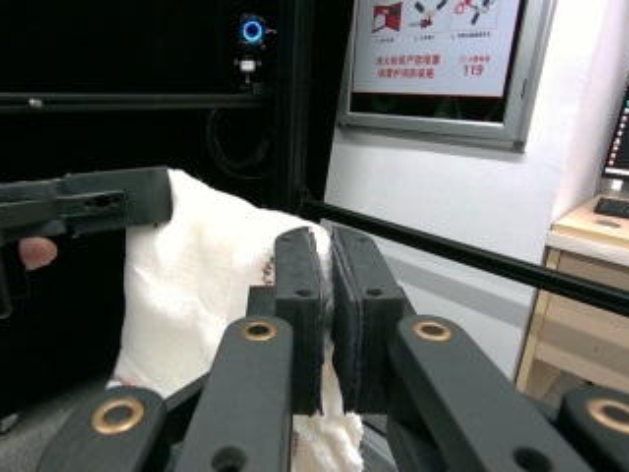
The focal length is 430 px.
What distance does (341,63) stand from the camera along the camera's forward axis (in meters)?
1.283

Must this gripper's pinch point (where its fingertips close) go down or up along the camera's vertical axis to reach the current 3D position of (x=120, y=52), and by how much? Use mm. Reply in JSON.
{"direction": "up", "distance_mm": 478}

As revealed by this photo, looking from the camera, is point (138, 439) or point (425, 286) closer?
point (138, 439)

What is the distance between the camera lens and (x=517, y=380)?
4.348 ft

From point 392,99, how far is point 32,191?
4.357 ft

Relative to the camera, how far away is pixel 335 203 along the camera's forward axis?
1.617 metres

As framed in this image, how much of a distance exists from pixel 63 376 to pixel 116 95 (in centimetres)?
94.2

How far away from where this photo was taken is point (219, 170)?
4.568 feet

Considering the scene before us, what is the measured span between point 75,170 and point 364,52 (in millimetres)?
940

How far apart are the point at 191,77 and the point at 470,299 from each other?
1078 mm

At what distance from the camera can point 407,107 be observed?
4.391 ft

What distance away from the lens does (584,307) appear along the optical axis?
1.181m

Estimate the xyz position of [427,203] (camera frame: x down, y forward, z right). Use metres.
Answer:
(-0.102, 1.373, 0.353)

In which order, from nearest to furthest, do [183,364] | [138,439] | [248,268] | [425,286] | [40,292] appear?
[138,439], [248,268], [183,364], [40,292], [425,286]

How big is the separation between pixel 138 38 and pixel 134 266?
3.635ft

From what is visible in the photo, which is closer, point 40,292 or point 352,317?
point 352,317

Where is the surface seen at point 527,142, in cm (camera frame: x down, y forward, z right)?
(-24.4, 115.1, 55.4)

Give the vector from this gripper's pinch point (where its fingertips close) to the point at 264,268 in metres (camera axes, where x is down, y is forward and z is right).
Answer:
(0.005, 0.044, -0.019)

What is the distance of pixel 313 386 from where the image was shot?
3.19 inches

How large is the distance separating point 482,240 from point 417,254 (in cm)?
23.0

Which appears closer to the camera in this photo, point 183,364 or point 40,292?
point 183,364

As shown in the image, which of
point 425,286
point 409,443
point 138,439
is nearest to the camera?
point 138,439

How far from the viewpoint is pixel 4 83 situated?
89.3 cm

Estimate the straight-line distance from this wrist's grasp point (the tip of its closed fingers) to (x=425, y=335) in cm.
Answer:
4.7

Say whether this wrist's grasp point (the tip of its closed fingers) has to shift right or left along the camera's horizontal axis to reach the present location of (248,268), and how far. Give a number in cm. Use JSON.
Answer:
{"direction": "left", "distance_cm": 2.6}

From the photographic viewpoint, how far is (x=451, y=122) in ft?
4.112

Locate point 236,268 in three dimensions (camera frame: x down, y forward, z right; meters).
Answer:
(0.013, 0.166, -0.031)
